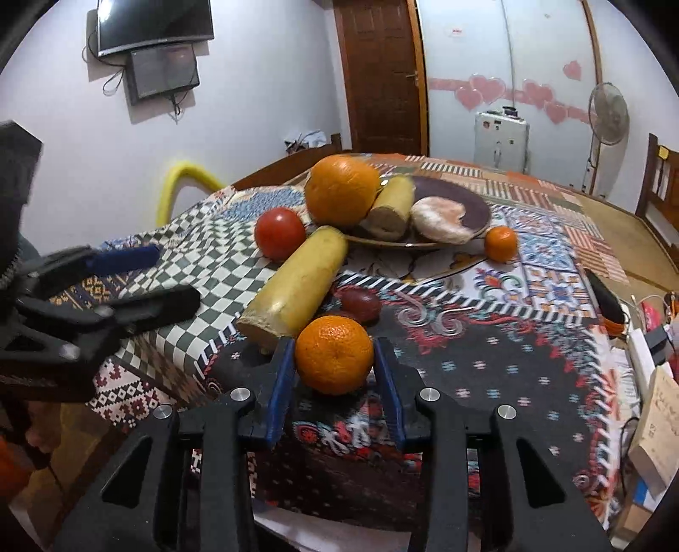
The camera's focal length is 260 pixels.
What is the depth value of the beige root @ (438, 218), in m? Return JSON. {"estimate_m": 0.181}
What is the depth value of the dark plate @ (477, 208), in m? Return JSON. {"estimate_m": 0.236}
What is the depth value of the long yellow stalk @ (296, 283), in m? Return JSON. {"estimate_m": 0.154}
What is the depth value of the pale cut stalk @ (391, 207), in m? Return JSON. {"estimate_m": 0.206}
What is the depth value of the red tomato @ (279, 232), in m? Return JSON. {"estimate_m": 0.217}
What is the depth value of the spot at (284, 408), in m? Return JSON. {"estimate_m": 0.085}
